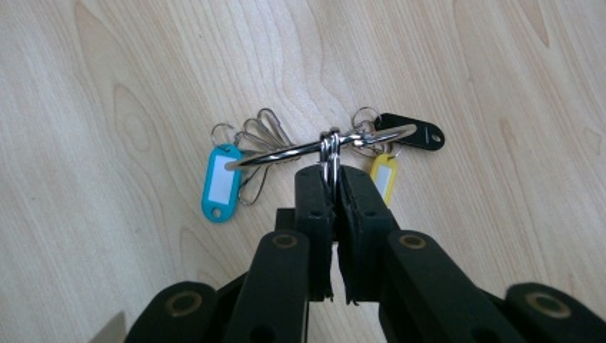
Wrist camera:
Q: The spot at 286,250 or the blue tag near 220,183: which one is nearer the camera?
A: the spot at 286,250
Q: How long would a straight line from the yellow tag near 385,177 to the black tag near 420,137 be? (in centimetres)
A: 3.4 centimetres
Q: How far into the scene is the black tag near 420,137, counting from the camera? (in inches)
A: 7.8 inches
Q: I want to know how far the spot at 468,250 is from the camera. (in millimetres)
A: 206 millimetres
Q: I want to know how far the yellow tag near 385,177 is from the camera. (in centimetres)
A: 20.0 centimetres
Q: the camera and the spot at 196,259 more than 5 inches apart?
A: yes
